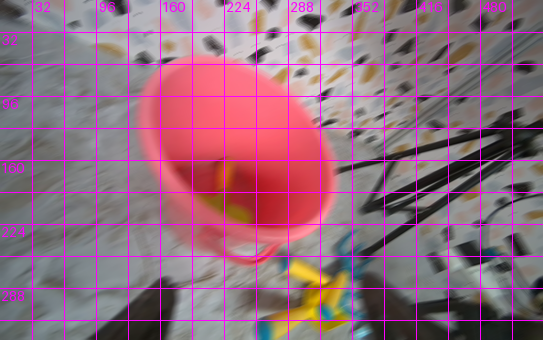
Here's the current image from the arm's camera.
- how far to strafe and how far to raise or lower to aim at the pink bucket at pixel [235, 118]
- left: 5.0 cm, then up: 3.2 cm
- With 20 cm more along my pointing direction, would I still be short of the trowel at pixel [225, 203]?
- no
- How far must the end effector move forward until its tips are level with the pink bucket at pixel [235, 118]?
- roughly 23.2 cm
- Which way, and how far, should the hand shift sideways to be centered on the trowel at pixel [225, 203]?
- left: 5.7 cm
